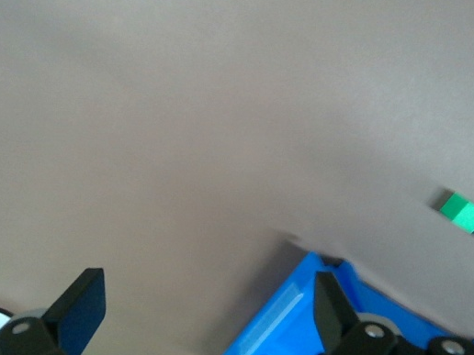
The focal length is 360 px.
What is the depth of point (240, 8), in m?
0.413
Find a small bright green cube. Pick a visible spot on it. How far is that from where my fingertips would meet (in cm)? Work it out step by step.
Where the fingertips would meet: pixel (210, 293), depth ≈ 16.4 cm
Small bright green cube: pixel (465, 214), depth ≈ 48.5 cm
Forward = object depth - fingertip depth = 48.5 - 16.4 = 32.1 cm
Right of the fingertips ≈ 33.0 cm
Down from the fingertips ≈ 1.4 cm
Distance = √(forward² + right² + down²) = √(32.1² + 33.0² + 1.4²) = 46.1 cm
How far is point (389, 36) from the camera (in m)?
0.420
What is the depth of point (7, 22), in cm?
43.1
